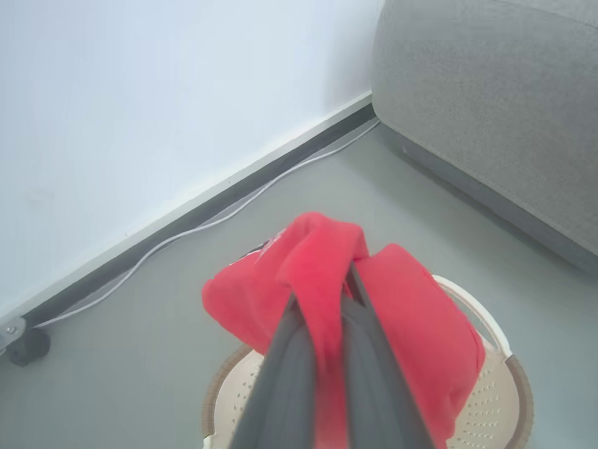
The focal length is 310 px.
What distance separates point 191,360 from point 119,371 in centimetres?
13.5

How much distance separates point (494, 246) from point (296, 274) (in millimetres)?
559

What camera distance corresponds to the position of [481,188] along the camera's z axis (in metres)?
0.475

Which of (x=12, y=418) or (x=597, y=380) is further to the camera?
(x=12, y=418)

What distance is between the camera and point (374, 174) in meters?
0.684

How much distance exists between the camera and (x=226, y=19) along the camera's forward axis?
49.3 centimetres

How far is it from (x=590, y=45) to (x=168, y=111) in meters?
0.570

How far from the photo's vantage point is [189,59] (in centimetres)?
50.2

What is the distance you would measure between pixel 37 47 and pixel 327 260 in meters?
0.512

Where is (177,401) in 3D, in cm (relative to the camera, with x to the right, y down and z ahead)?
(-19.4, 28.6, 49.5)

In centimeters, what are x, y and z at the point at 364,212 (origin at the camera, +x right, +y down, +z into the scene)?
(13.9, -2.6, 62.8)

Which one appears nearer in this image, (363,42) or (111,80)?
(111,80)

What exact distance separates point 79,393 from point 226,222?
40.5 centimetres

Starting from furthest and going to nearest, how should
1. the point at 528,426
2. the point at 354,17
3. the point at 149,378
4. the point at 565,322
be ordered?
the point at 354,17, the point at 149,378, the point at 565,322, the point at 528,426

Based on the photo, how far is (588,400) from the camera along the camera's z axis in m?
0.341

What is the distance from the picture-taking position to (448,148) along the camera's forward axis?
0.479 m

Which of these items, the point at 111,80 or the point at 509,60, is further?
the point at 111,80

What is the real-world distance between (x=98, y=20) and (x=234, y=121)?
25.0 centimetres

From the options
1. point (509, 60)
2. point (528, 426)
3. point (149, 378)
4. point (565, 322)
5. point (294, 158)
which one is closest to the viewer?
point (528, 426)

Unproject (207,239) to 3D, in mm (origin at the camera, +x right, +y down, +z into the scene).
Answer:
(-194, 32, 681)

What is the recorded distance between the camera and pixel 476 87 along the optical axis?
377 mm

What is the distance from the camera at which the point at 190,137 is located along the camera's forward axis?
1.927 feet

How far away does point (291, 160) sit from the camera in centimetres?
74.4
